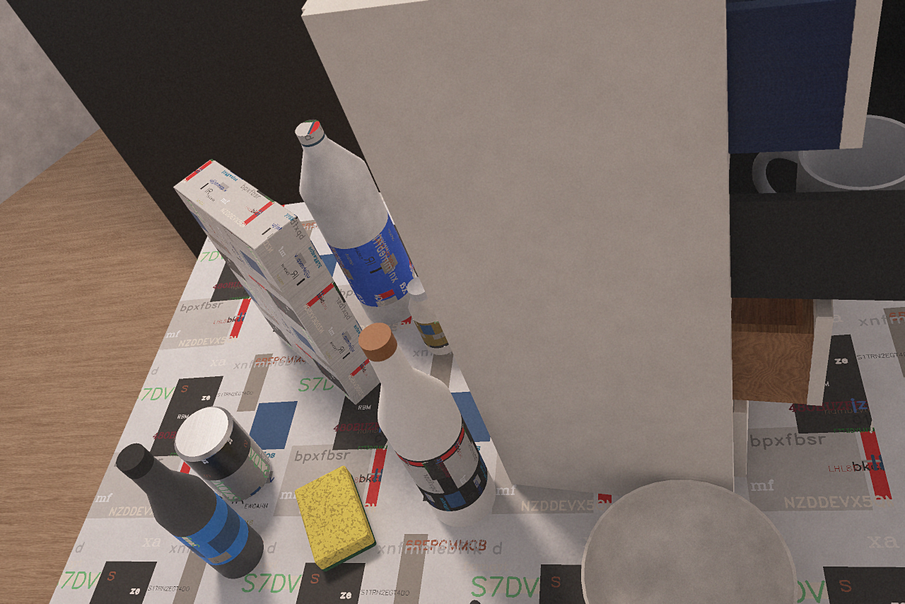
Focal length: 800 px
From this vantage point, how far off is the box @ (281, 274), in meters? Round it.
0.86m
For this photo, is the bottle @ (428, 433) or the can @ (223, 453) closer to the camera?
the bottle
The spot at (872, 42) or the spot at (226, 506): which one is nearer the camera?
the spot at (872, 42)
